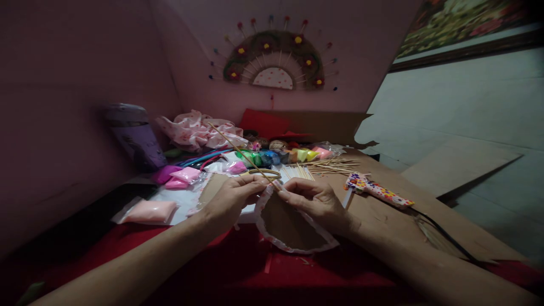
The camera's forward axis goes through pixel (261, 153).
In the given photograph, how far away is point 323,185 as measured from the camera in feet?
0.625

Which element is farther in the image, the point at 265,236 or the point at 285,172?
the point at 285,172

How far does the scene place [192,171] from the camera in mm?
338

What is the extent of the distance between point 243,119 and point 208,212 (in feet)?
1.607

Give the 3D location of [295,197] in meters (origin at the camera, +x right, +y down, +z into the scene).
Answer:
(0.046, 0.079, 0.179)

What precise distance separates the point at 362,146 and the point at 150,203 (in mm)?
837

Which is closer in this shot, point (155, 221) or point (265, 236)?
point (265, 236)

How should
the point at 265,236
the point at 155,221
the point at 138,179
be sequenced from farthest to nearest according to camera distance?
the point at 138,179, the point at 155,221, the point at 265,236

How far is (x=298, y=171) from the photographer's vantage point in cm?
39.8

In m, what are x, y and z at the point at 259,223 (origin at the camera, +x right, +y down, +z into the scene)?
(-0.003, 0.135, 0.194)

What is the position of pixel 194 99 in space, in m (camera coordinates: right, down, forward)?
(-0.259, -0.279, 0.514)

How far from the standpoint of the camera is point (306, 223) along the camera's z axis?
0.192 meters

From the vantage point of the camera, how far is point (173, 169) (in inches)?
13.44

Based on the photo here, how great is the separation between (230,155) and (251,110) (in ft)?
0.869

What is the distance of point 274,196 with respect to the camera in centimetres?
19.9

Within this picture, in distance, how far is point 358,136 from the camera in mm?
1681

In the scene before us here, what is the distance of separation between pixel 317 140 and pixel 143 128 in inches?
23.96

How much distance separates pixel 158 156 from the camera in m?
0.337

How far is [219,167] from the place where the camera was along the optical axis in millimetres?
370

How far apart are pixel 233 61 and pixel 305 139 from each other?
45.1 cm

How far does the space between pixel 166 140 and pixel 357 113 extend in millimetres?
765

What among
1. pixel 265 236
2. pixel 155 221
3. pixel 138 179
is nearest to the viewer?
pixel 265 236
